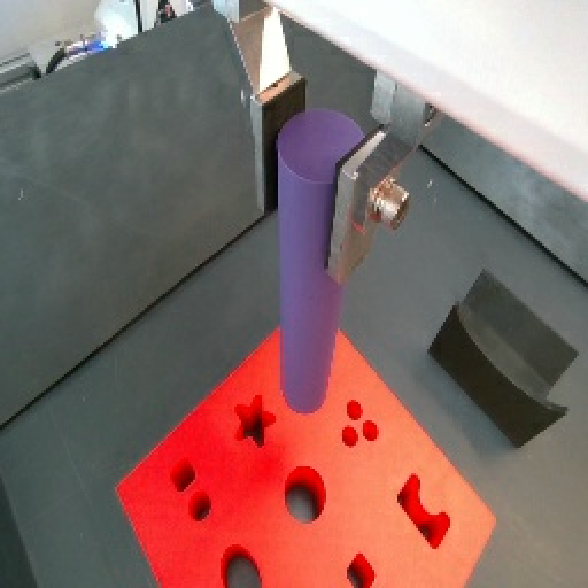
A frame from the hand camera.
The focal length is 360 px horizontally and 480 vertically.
Between the surface at column 152, row 88 and the surface at column 334, row 391, the distance is 31.9 centimetres.
The real-world distance between the surface at column 152, row 226 and the surface at column 552, row 446 is approximately 47.9 centimetres.
Of the surface at column 152, row 88 and the surface at column 334, row 391, the shallower in depth is the surface at column 334, row 391.
Straight-line distance, the surface at column 327, row 240 to the surface at column 233, row 205: 34.3 centimetres.
Of the surface at column 152, row 226 and the surface at column 327, row 240, the more remote from the camera is the surface at column 152, row 226.
The surface at column 269, row 405 appears at a camera distance of 33.3 centimetres.
In camera coordinates, the surface at column 233, row 205 has a depth of 47.4 centimetres.
